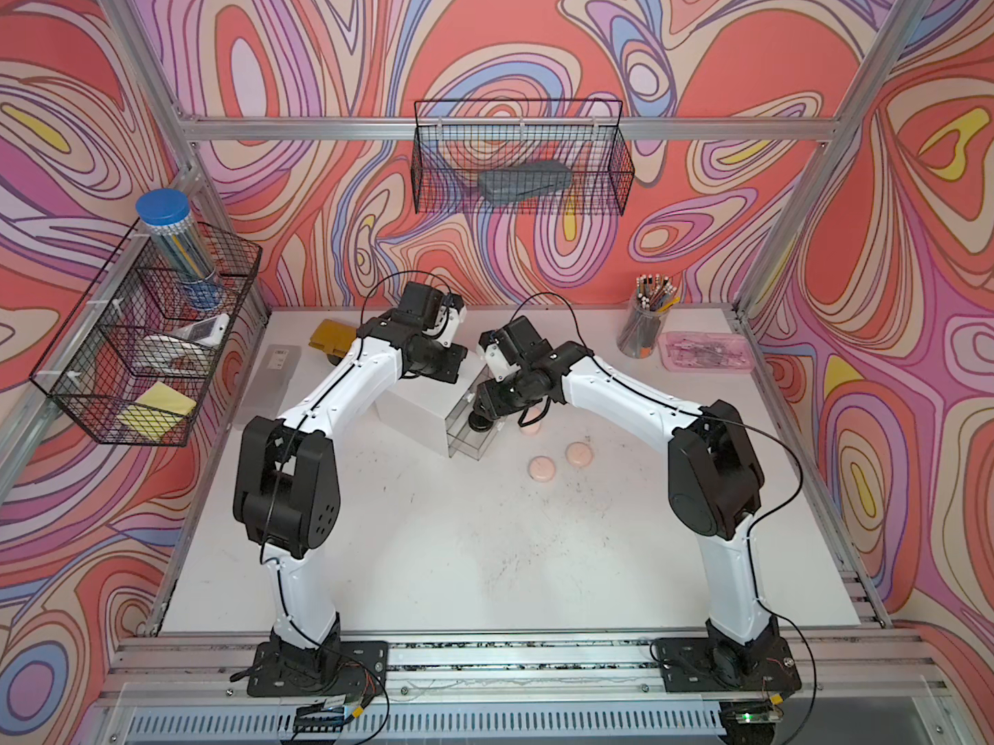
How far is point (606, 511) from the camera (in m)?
0.911
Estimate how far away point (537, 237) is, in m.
1.121
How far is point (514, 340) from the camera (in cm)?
75.7
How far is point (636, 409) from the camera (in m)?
0.591
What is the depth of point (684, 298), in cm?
126.3
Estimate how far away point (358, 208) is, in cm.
106.1
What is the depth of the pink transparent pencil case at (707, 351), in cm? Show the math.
Edge pixels: (660, 351), (754, 351)
Real span ≈ 22.7 cm
Span in the image = 754 − 660 = 94 px
Focal length ≈ 500 px
Distance = focal length × real span / span in the image = 500 × 22.7 / 94 = 120.7 cm
